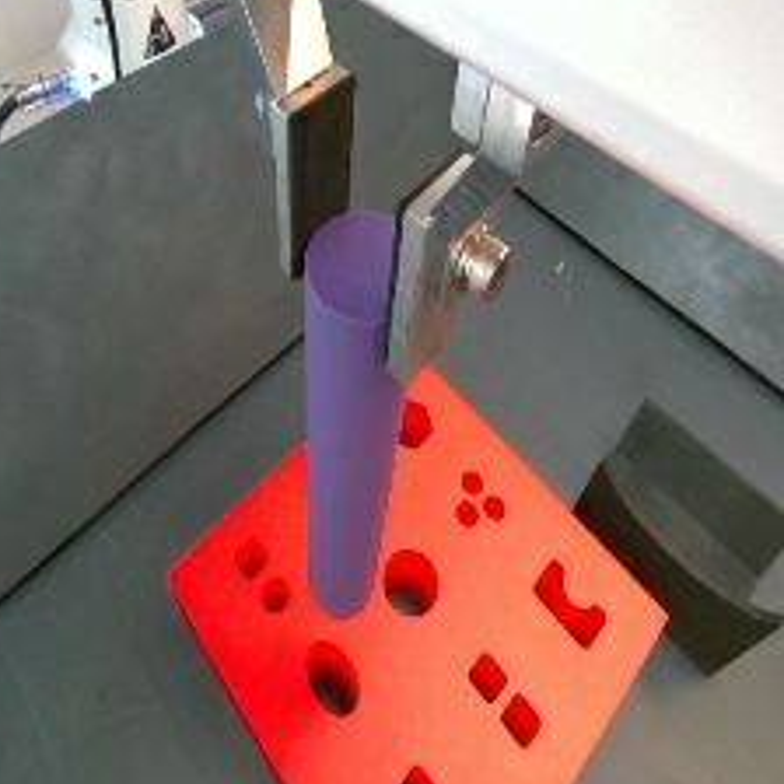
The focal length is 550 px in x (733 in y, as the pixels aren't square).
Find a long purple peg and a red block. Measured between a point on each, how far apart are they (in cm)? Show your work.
Long purple peg: at (344, 428), depth ~ 17.6 cm
Red block: at (572, 743), depth ~ 30.8 cm
Gap in the image plane ~ 19.2 cm
Depth gap = 30.8 - 17.6 = 13.2 cm
Straight-line distance = sqrt(gap in the image plane**2 + depth gap**2) = sqrt(19.2**2 + 13.2**2) = 23.3 cm
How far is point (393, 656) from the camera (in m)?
0.330
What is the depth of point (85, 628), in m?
0.385
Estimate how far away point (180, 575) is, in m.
0.352
